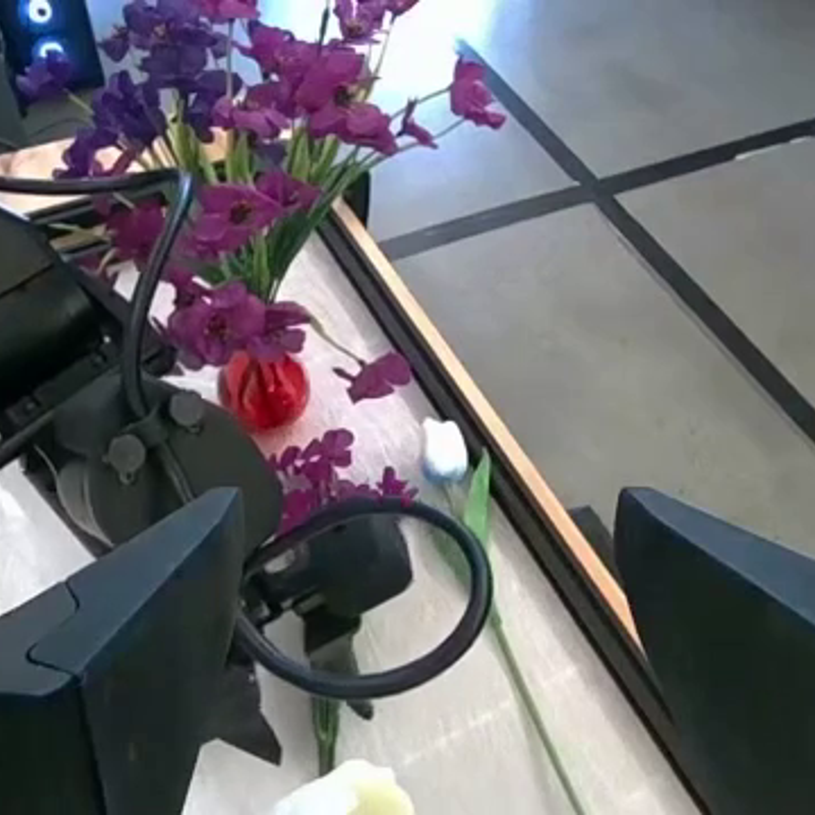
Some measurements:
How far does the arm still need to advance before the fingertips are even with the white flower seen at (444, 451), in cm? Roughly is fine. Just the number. 38
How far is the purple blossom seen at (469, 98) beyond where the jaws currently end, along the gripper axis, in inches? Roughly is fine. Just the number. 13
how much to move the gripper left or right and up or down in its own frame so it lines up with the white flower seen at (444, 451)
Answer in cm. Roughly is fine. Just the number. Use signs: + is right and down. (4, 16)
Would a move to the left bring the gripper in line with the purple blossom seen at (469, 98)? nope
